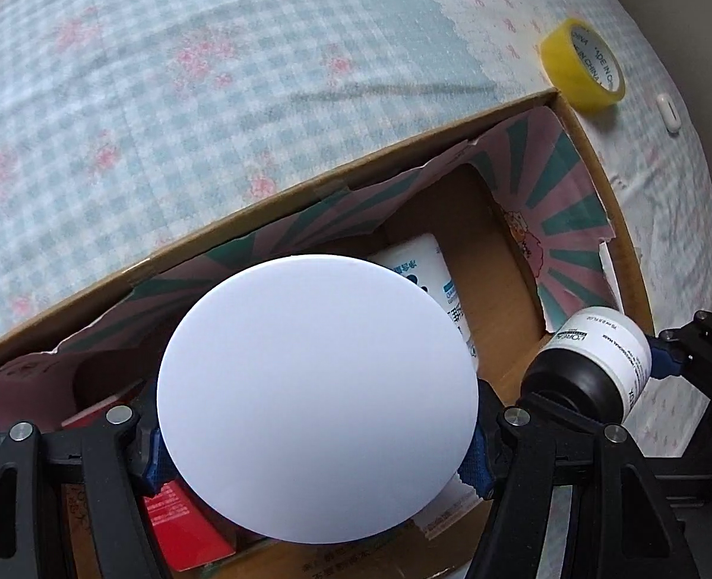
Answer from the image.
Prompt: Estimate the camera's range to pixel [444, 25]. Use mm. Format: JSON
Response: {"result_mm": 236}

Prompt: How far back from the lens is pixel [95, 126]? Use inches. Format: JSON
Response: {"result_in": 6.5}

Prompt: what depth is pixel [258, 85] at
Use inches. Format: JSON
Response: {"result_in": 7.7}

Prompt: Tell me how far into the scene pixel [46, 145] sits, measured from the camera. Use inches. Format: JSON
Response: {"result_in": 6.1}

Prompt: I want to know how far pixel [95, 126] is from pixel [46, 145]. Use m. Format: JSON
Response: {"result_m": 0.039}

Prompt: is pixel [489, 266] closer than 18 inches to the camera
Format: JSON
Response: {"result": true}

